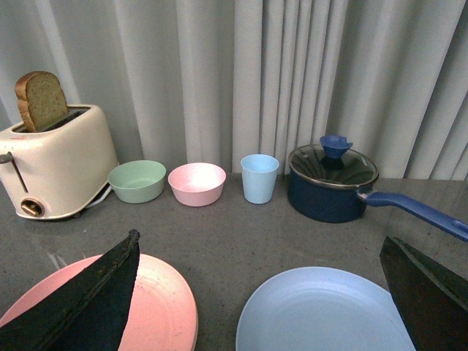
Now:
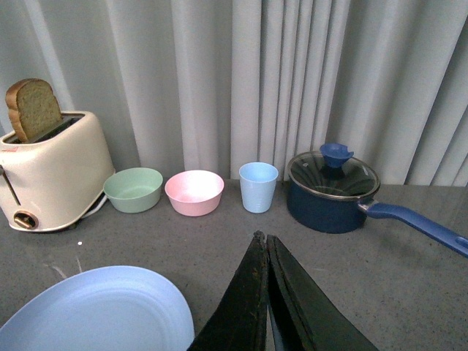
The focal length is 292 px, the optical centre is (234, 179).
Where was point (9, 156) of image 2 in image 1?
[18, 144]
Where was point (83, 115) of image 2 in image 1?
[89, 108]
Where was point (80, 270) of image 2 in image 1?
[84, 256]
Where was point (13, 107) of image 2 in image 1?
[22, 98]
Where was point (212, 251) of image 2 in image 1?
[214, 239]
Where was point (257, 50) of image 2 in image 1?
[258, 43]
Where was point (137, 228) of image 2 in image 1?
[140, 217]
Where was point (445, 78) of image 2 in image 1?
[442, 72]
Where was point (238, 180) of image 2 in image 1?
[239, 174]
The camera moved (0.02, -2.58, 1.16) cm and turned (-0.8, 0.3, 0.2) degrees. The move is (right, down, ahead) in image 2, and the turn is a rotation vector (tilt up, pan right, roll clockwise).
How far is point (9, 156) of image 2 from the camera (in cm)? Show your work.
Match in image 1: (18, 144)
Lens distortion: small
Without the rotation = (18, 144) rotated by (0.8, -0.3, -0.2) degrees = (15, 140)
Parallax in y = 140 − 156 = -16 px
Pixels from centre = 140 − 179 = -39 px
Depth = (focal length × move down − pixels from centre × move ahead) / parallax = (292 × (-2.58) − (-39) × 1.16) / (-16) = (-753.36 − (-45.24)) / (-16) = -708.12 / (-16) = 44.3 cm
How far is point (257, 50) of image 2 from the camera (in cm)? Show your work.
Match in image 1: (258, 43)
Lens distortion: small
Without the rotation = (258, 43) rotated by (0.8, -0.3, -0.2) degrees = (256, 38)
Parallax in y = 38 − 50 = -12 px
Pixels from centre = 38 − 179 = -141 px
Depth = (focal length × move down − pixels from centre × move ahead) / parallax = (292 × (-2.58) − (-141) × 1.16) / (-12) = (-753.36 − (-163.56)) / (-12) = -589.8 / (-12) = 49.1 cm
